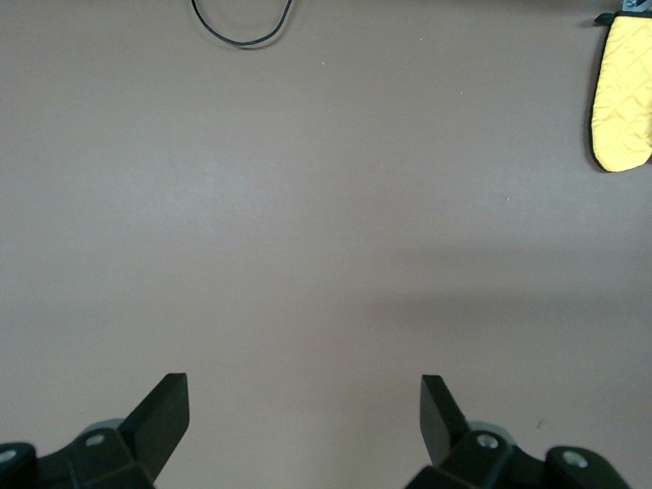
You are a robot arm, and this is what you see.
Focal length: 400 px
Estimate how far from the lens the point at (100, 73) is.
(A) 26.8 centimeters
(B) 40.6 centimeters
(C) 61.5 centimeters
(C) 61.5 centimeters
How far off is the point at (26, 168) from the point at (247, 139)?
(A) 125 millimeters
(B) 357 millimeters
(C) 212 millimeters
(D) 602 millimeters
(B) 357 millimeters
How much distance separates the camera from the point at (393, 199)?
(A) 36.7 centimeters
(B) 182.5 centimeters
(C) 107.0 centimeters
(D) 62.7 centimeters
(D) 62.7 centimeters
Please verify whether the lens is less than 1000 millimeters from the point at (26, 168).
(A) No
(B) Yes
(B) Yes
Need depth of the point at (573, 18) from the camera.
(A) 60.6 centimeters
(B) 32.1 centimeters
(A) 60.6 centimeters
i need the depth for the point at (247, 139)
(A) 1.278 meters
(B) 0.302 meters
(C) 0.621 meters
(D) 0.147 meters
(C) 0.621 meters
